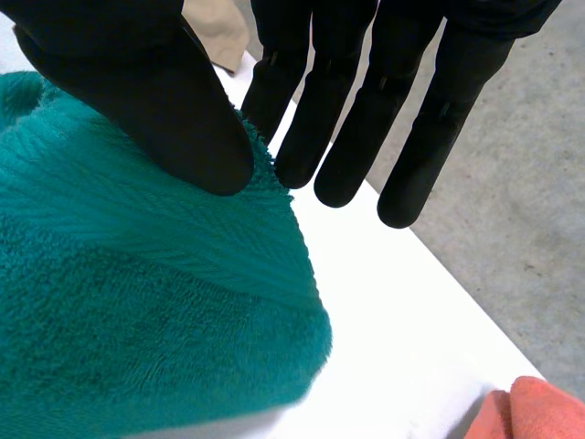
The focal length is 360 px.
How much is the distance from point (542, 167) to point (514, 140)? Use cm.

Around 6.0 cm.

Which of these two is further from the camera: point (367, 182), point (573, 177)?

Point (367, 182).

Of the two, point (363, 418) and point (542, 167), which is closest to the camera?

Point (363, 418) sits closer.

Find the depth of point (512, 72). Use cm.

Estimated at 56.4 cm.

